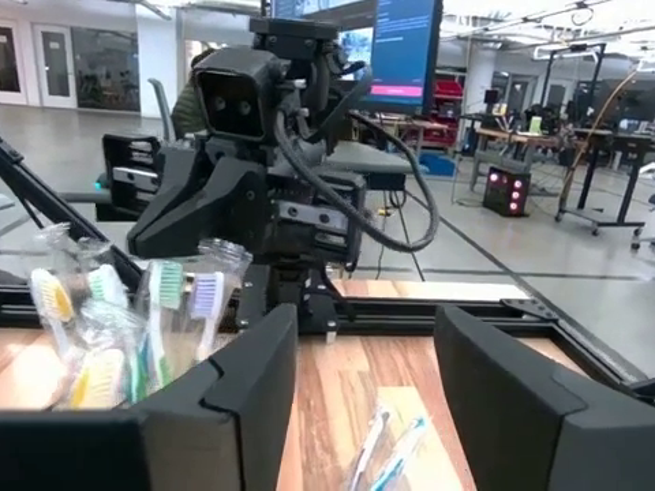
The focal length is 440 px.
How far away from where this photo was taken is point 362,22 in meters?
0.952

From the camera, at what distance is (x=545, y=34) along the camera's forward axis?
15.426ft

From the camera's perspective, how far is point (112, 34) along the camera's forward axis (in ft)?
14.934

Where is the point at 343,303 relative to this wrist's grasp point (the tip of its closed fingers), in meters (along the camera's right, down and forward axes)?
(0.011, 0.059, 0.487)

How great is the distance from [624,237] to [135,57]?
5360 millimetres

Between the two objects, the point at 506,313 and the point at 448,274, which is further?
the point at 448,274

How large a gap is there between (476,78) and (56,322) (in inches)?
212.25

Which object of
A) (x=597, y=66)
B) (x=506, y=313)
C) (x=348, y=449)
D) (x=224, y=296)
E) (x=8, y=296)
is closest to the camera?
(x=224, y=296)

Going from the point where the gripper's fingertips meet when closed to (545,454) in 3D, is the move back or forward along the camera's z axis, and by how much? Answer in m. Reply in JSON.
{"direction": "back", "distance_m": 0.047}

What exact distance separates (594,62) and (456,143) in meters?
1.576

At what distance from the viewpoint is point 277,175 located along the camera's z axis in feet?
0.922

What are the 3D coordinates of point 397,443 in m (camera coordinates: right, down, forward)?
(0.064, 0.181, 0.402)

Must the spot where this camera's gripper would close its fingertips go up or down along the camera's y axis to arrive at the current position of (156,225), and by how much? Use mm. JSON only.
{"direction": "up", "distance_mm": 29}

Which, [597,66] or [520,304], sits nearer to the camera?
[520,304]

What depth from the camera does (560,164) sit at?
17.075 feet

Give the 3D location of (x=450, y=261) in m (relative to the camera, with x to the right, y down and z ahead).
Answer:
(0.938, 0.120, 3.372)

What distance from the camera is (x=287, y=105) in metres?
0.284

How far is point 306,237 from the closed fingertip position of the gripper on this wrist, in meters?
0.186

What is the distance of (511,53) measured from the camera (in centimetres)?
482.7

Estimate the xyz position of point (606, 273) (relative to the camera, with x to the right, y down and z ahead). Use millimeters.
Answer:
(2161, 217, 3418)

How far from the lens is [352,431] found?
1.353 feet

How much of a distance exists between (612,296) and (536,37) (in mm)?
3098

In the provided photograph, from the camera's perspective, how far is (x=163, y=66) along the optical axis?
15.578ft

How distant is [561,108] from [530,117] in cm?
30.8

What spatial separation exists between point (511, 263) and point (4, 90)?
512.8 centimetres

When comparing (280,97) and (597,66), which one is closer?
(280,97)

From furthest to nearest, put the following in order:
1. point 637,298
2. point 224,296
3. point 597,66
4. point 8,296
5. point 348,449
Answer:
point 597,66 → point 637,298 → point 8,296 → point 348,449 → point 224,296
